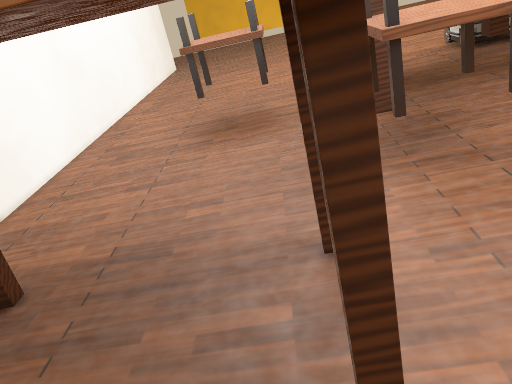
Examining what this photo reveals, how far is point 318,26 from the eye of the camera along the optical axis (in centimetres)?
38.3

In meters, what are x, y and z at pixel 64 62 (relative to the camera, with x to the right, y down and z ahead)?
(-1.209, -0.817, 2.719)

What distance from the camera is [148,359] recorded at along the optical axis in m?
0.93

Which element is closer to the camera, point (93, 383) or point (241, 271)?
point (93, 383)

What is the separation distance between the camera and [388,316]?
1.700ft

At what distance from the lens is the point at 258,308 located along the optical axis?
1.00 metres

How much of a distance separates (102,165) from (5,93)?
567mm

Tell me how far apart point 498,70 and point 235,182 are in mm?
1659

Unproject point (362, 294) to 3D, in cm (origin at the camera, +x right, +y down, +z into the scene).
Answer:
(12.5, 12.0, 50.5)

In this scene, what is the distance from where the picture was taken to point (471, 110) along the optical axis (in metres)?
1.88

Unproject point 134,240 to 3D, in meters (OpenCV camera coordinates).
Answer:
(-0.411, 0.164, 1.456)

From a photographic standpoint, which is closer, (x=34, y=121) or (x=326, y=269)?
(x=326, y=269)

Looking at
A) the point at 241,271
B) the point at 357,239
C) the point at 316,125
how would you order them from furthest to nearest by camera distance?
the point at 241,271, the point at 357,239, the point at 316,125

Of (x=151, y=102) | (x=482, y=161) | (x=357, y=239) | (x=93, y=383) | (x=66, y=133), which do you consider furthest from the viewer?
(x=151, y=102)

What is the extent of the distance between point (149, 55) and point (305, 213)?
373.4 centimetres

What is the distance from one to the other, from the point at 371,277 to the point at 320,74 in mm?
239

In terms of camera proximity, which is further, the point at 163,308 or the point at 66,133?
the point at 66,133

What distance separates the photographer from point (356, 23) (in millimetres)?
381

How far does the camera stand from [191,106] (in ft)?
10.70

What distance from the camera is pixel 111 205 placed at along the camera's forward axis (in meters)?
1.79

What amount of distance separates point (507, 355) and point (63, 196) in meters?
1.87

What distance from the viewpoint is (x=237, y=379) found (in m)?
0.83

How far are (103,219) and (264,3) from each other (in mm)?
7309
